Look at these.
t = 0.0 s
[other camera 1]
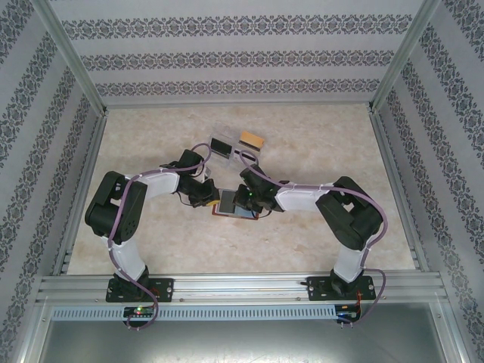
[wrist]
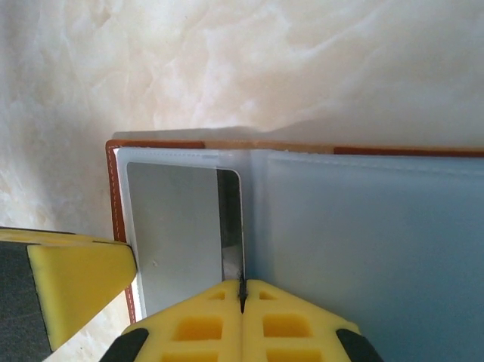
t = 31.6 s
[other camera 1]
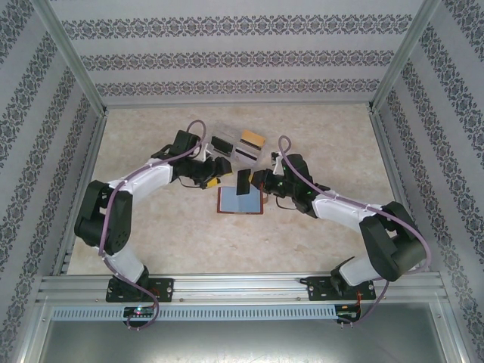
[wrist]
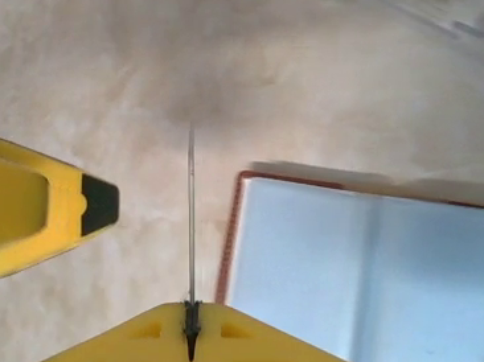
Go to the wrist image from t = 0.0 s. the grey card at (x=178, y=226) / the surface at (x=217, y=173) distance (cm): 3
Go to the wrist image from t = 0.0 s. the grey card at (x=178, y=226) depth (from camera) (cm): 11
